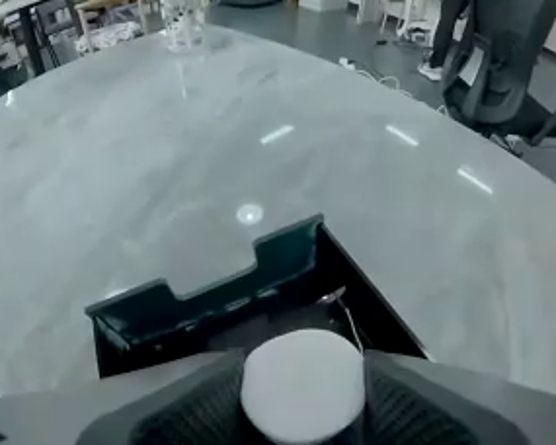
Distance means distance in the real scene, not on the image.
How far is the spot at pixel 198,118 to the spot at pixel 367,221? A rough figure will do. Reply in plain English.
I get 253 millimetres.
At which pixel can you see a white cap, and how far away, in millimeters?
305,389, 91 millimetres
Let me know the depth of the spot at pixel 517,295. A rough figure will do. Reply in plain English.
I'd estimate 211 millimetres.
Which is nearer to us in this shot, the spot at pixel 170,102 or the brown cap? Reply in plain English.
I can't answer that: there isn't a brown cap in the photo.
